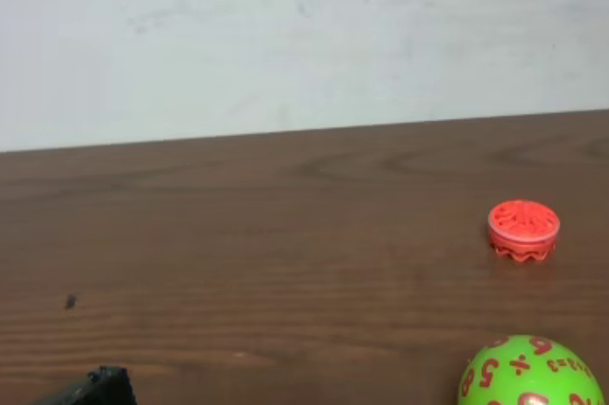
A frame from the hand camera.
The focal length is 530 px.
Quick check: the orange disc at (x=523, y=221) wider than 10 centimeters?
no
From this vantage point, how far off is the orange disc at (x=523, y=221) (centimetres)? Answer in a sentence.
The camera sees the orange disc at (x=523, y=221) at a depth of 39.1 centimeters.
